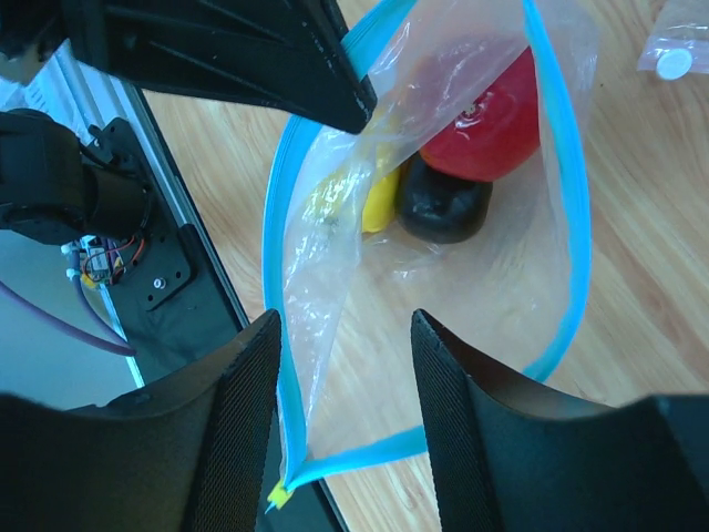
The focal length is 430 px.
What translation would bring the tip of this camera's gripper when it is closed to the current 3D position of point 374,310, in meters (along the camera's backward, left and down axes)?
(-0.181, -0.020, 0.015)

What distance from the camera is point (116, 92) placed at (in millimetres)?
455

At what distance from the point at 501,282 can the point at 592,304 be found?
0.057m

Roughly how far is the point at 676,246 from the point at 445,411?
24.4cm

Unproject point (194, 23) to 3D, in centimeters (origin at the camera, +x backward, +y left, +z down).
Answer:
(-11.3, 4.1, -6.4)

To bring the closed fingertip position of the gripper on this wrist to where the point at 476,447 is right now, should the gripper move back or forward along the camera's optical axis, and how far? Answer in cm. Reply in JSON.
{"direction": "back", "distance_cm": 7.6}

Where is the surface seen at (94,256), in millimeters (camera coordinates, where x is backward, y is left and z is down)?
(-441, 265, -8)

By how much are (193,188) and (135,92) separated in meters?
0.136

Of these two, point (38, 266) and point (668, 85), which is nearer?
point (668, 85)

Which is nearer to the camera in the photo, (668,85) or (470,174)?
(470,174)

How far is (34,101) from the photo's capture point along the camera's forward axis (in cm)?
51.2

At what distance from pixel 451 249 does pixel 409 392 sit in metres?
0.109

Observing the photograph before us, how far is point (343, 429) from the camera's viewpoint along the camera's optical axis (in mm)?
333

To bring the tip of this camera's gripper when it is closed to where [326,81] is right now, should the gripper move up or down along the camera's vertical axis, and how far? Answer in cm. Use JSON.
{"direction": "up", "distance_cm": 7.4}

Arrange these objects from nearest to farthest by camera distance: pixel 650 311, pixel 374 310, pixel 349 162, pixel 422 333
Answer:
pixel 422 333 → pixel 349 162 → pixel 650 311 → pixel 374 310

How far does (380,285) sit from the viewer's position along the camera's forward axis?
0.330 metres

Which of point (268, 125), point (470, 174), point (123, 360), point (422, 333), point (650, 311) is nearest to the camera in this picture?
point (422, 333)

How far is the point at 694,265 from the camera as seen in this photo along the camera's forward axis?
0.253m

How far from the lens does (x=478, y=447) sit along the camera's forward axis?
72 mm

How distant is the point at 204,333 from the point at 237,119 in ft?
0.648

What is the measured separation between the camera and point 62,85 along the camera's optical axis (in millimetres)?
492

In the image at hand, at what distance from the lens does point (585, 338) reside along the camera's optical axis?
273mm

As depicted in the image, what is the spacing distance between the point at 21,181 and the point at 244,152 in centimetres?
16.8

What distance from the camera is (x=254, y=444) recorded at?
0.346 ft

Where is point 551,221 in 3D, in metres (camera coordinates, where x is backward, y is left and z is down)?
(-0.286, -0.135, -0.029)

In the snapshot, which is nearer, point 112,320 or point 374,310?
point 374,310

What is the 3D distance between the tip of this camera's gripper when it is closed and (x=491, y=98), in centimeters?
12.5
